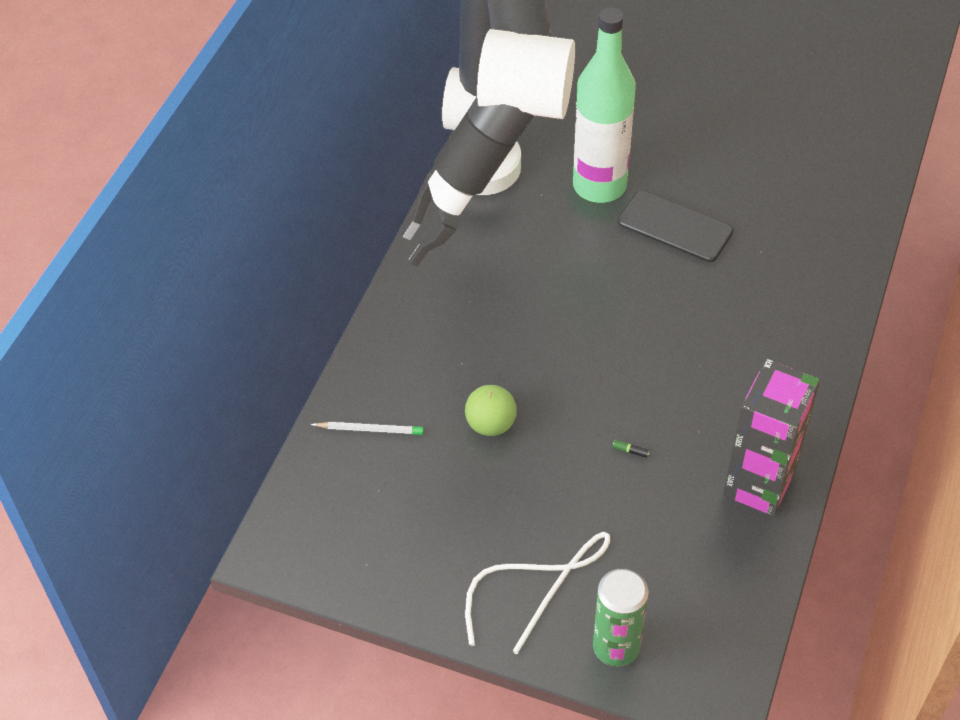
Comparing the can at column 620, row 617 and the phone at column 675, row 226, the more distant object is the phone.
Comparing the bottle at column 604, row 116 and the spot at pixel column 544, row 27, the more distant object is the bottle at column 604, row 116.
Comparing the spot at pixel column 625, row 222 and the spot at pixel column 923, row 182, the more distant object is the spot at pixel column 923, row 182.
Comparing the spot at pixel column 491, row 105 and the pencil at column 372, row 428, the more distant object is the pencil at column 372, row 428.
